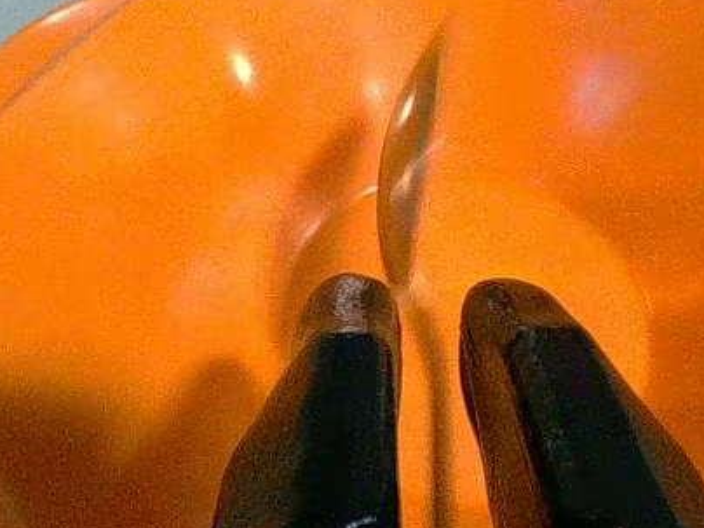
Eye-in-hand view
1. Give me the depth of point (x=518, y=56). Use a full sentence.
The distance between the lens and point (x=518, y=56) is 17.0 cm.
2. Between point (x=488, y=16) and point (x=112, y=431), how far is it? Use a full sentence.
The direct distance between point (x=112, y=431) and point (x=488, y=16) works out to 12.3 cm.
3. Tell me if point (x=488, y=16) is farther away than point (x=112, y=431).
Yes.
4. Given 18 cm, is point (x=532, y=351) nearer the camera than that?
Yes.
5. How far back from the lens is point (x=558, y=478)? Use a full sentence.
From the lens, point (x=558, y=478) is about 6.1 cm away.
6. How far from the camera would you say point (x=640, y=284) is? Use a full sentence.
Point (x=640, y=284) has a depth from the camera of 16.8 cm.
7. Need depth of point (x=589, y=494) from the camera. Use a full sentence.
Looking through the camera, point (x=589, y=494) is about 6.0 cm away.
